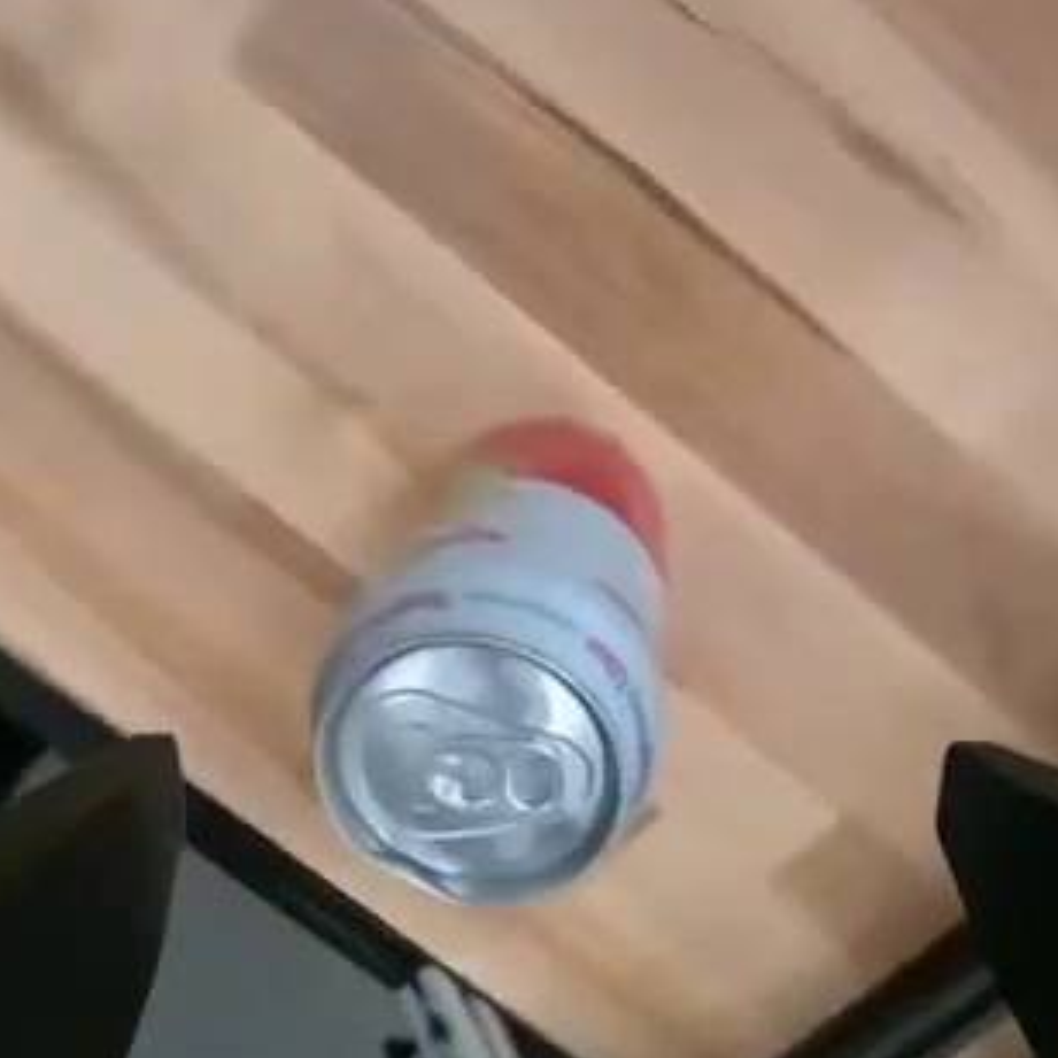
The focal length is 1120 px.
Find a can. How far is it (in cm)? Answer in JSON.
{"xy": [487, 680], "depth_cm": 18.6}
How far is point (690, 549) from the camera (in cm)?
30.2
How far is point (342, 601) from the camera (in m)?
0.33
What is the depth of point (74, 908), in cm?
8.2
